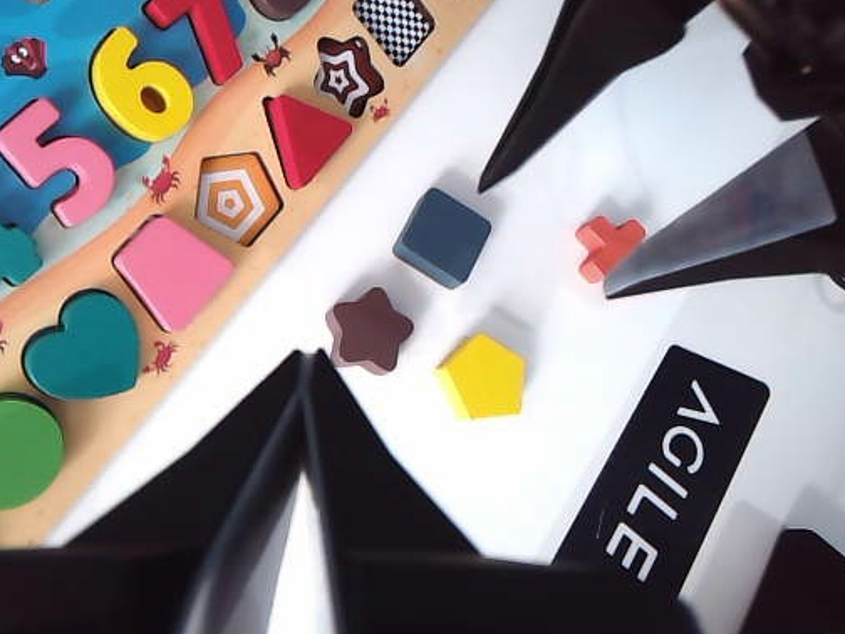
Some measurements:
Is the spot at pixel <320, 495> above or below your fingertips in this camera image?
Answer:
Below.
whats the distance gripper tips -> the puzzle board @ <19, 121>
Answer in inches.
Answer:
Approximately 6.3 inches.
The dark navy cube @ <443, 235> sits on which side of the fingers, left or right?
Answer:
Right.
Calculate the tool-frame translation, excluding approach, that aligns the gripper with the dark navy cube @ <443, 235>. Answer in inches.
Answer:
1.5 inches to the right / 2.1 inches down.
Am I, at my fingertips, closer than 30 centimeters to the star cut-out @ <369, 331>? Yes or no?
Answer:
Yes.
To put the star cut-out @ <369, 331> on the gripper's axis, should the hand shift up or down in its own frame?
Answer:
Down.
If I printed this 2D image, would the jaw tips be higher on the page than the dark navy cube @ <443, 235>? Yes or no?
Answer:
No.
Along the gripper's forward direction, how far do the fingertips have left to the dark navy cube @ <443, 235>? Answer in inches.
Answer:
Approximately 6.9 inches.
